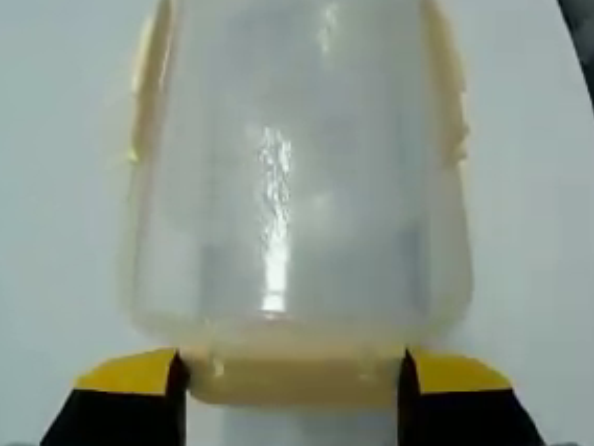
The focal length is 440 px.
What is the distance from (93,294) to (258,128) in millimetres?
134

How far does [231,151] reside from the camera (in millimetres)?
186

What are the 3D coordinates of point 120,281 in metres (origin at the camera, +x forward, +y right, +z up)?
(0.228, -0.096, -0.034)

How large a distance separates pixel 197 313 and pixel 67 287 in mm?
107

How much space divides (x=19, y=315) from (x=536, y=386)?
0.950ft

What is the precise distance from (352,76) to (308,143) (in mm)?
37

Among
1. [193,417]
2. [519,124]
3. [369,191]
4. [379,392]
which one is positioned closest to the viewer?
[379,392]

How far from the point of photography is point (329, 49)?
0.187 metres

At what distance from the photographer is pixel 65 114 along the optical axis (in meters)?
0.261

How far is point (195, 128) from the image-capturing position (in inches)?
7.47

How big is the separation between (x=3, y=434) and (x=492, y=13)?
0.420 metres

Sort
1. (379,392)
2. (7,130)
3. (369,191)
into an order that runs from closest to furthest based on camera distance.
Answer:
(379,392) < (369,191) < (7,130)

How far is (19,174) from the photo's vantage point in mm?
253

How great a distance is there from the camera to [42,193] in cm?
24.7

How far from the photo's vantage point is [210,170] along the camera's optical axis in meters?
0.186

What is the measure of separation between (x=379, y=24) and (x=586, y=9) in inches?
7.28

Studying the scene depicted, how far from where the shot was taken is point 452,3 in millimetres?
256

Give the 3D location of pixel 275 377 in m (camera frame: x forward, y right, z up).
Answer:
(0.115, -0.006, -0.042)

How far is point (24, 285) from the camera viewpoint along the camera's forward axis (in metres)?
0.233

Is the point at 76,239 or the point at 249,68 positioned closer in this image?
the point at 249,68

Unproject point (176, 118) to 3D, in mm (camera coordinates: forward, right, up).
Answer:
(191, -55, 46)

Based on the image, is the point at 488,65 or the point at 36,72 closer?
the point at 488,65

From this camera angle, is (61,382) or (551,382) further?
(61,382)
